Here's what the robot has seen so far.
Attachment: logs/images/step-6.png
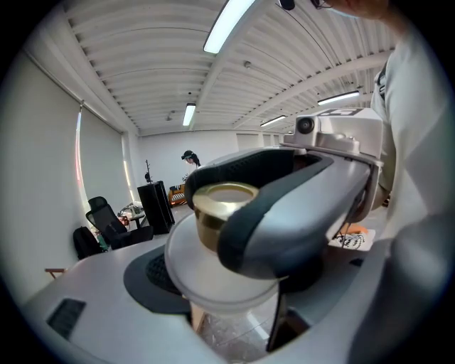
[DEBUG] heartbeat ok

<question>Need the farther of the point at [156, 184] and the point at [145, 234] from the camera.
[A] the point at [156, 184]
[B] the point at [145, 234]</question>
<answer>[A] the point at [156, 184]</answer>
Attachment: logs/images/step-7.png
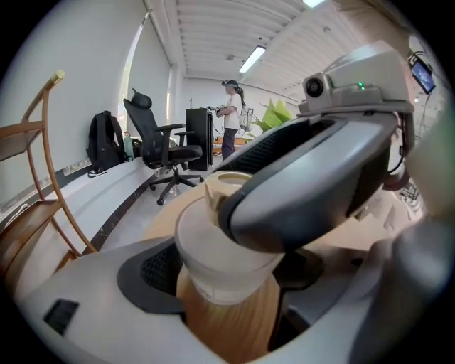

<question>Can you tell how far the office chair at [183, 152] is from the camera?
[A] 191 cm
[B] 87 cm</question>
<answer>[B] 87 cm</answer>
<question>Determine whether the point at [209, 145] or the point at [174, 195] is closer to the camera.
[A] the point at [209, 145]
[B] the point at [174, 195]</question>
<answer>[B] the point at [174, 195]</answer>
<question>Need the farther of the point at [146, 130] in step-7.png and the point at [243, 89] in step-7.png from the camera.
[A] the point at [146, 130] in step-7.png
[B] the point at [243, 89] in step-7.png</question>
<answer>[B] the point at [243, 89] in step-7.png</answer>
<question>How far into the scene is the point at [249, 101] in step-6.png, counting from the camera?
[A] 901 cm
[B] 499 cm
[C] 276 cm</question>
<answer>[C] 276 cm</answer>
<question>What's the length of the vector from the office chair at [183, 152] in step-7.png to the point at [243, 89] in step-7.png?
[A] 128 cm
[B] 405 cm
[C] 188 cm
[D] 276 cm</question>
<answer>[B] 405 cm</answer>
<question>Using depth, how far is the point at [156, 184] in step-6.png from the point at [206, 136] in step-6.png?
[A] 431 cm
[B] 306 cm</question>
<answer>[B] 306 cm</answer>
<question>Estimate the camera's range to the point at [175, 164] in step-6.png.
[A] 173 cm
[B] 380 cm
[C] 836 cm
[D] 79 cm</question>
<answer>[B] 380 cm</answer>
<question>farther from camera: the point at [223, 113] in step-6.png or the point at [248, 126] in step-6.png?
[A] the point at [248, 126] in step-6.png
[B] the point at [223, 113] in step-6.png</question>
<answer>[A] the point at [248, 126] in step-6.png</answer>
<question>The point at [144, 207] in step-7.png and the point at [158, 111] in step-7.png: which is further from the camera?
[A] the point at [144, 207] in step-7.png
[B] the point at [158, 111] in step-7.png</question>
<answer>[B] the point at [158, 111] in step-7.png</answer>
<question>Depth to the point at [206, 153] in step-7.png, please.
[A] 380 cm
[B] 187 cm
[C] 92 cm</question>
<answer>[B] 187 cm</answer>
